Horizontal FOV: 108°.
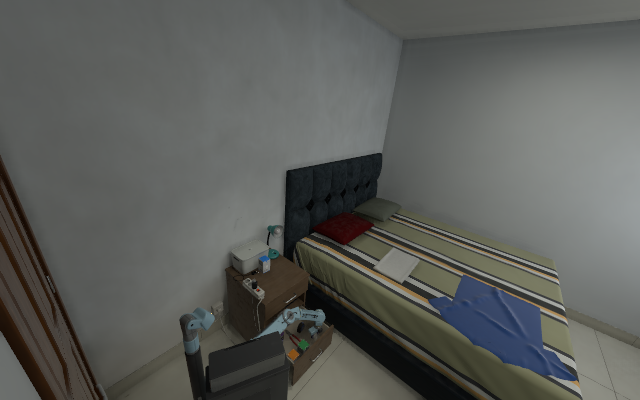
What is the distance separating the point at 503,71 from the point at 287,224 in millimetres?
2668

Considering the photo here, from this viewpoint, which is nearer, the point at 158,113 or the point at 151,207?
the point at 158,113

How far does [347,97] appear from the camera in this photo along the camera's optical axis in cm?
240.7

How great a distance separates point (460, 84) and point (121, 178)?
319.7 centimetres

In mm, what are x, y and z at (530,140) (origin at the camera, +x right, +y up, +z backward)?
(2133, 603, -2377)

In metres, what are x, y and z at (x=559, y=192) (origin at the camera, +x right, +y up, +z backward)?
(2.379, 0.074, -2.330)

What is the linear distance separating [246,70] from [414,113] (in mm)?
2281

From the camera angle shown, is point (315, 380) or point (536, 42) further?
point (536, 42)

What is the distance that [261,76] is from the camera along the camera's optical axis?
160.9 centimetres

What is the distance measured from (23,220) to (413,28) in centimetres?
325.9

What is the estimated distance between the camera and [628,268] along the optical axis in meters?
2.15

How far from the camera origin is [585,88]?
206.9 centimetres

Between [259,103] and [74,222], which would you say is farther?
[259,103]

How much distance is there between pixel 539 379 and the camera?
1235 millimetres

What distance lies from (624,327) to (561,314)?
4.591ft

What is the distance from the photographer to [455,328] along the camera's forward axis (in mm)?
1486

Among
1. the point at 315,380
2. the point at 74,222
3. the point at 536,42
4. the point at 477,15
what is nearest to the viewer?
the point at 74,222

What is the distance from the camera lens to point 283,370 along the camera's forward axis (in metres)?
0.89

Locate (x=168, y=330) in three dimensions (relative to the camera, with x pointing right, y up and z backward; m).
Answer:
(-1.076, -0.927, -1.666)

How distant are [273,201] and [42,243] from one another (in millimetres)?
1323

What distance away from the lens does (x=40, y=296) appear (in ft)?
2.58

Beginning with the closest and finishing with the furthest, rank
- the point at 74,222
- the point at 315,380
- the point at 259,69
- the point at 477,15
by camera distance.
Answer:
the point at 74,222, the point at 259,69, the point at 315,380, the point at 477,15

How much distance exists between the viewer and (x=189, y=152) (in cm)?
140.6
